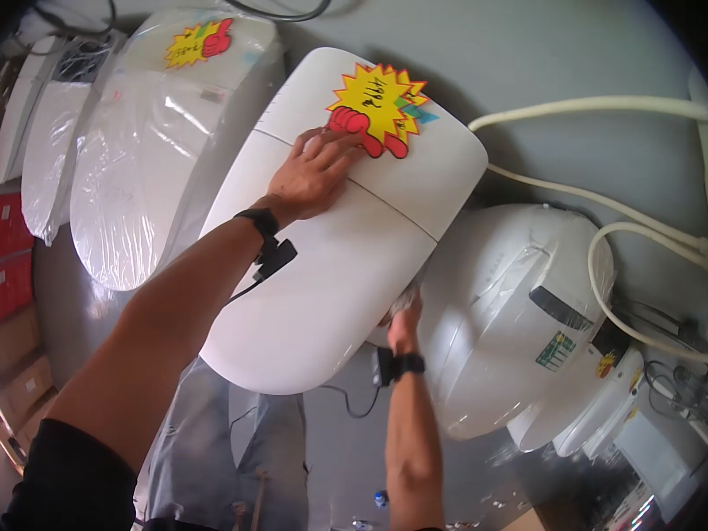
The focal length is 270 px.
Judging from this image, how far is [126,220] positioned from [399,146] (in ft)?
1.889

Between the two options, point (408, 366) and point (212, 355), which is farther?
point (212, 355)

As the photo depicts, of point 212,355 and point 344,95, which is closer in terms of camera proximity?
point 344,95

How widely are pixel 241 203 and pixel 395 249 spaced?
0.279m

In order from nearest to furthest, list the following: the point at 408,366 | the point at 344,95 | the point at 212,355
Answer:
the point at 344,95, the point at 408,366, the point at 212,355

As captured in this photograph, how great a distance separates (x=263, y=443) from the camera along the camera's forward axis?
553 millimetres

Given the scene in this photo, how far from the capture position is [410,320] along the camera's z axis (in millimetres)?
495

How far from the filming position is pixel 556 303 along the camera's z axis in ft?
1.522

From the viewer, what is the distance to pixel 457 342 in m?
0.584

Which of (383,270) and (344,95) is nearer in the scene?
(344,95)

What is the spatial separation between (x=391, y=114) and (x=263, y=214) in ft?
0.833

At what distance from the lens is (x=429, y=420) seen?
1.189 feet

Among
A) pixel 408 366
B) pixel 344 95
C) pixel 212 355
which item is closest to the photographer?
pixel 344 95

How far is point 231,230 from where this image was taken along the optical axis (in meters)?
0.293

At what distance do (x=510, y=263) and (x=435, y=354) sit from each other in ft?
1.012

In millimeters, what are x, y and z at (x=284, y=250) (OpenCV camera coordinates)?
(-98, -22, 380)

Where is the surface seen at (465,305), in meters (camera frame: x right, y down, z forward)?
(0.261, 0.089, 0.596)

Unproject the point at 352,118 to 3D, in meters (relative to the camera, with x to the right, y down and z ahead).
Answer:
(0.000, -0.231, 0.383)

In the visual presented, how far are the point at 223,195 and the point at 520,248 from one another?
582 millimetres

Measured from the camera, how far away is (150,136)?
397 mm

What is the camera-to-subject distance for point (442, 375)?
1.991ft

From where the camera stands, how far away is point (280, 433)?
58.0 centimetres

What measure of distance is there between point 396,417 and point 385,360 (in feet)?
0.334
